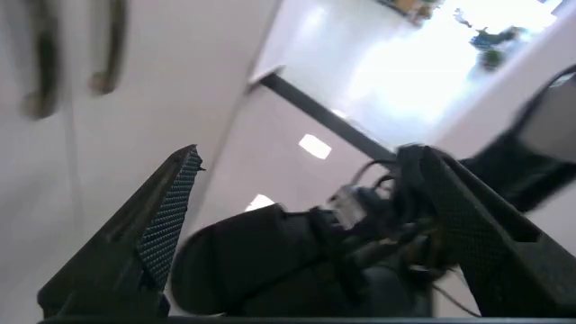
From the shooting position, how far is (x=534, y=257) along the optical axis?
0.230 ft

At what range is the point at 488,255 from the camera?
0.080m

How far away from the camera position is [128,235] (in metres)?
0.077

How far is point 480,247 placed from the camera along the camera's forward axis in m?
0.084
